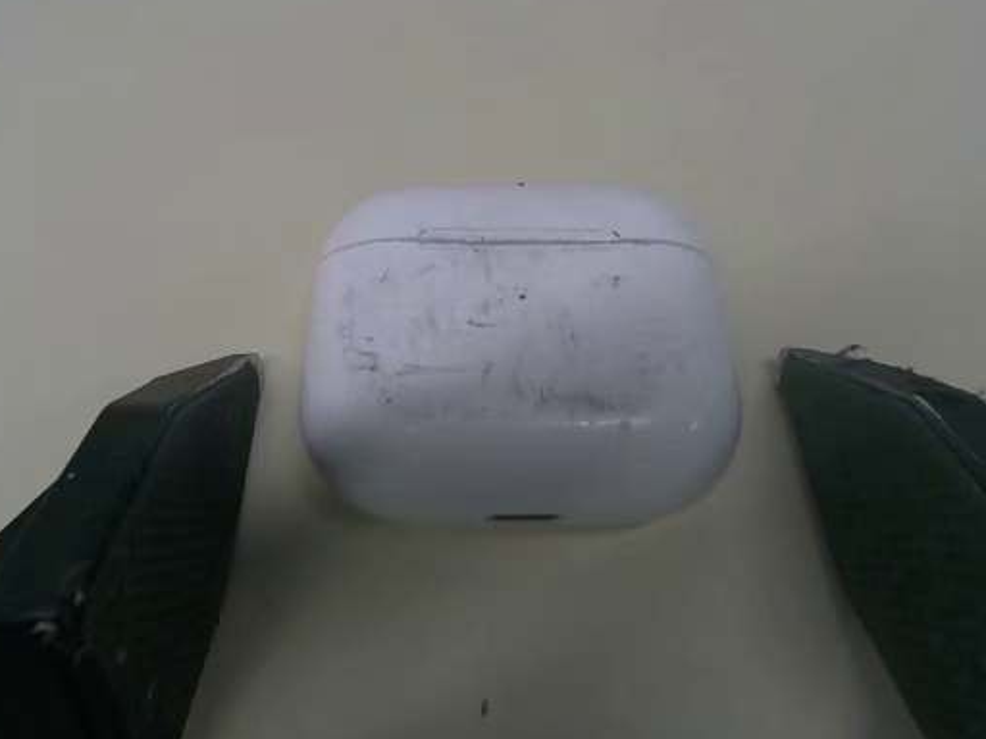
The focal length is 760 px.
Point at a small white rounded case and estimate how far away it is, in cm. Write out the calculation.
Position in the image: (518, 360)
Edges: (307, 356), (732, 356)
Size in pixels = 732 - 307 = 425 px
True size ≈ 4.9 cm
Depth = focal length · true size / size in pixels = 760 · 4.9 / 425 = 8.8 cm
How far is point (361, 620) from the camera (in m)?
0.086
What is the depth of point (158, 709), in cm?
6.6
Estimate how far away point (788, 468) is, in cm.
9.4
